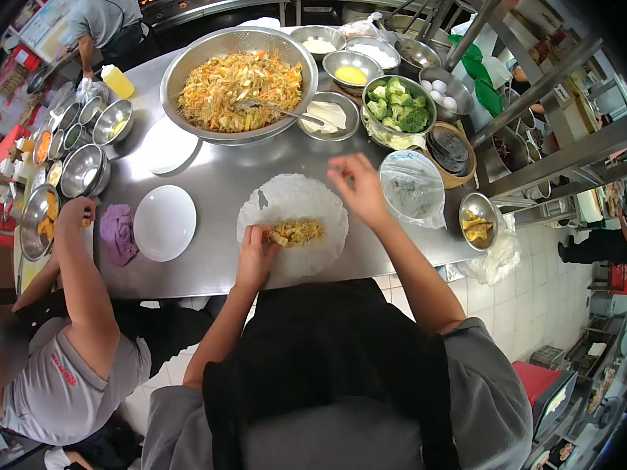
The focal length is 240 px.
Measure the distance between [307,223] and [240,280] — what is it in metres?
0.186

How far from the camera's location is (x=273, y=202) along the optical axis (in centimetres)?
54.3

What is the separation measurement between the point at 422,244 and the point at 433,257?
0.050 meters

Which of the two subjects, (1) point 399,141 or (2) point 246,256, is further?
(1) point 399,141

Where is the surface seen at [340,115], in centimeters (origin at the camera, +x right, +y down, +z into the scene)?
(6.7, -28.1, 51.9)

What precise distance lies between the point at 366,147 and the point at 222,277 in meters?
0.508

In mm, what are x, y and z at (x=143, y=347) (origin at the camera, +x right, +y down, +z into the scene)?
(-501, 333, 526)

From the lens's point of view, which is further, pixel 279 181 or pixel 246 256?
pixel 279 181

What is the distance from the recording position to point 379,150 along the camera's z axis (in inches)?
24.90

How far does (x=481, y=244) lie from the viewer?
1.833ft

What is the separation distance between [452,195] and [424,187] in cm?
14.7

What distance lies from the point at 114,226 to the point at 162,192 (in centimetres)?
18.0

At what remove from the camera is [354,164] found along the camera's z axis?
0.387 metres

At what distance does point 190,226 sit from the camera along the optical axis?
0.505 metres

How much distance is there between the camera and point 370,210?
0.387 m

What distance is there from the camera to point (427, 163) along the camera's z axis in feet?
1.685

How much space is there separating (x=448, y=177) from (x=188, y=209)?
631mm

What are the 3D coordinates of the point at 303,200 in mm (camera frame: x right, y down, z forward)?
(-21, -79, 547)

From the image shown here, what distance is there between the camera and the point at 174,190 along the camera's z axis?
508 mm

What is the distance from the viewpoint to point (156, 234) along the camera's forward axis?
49.3cm
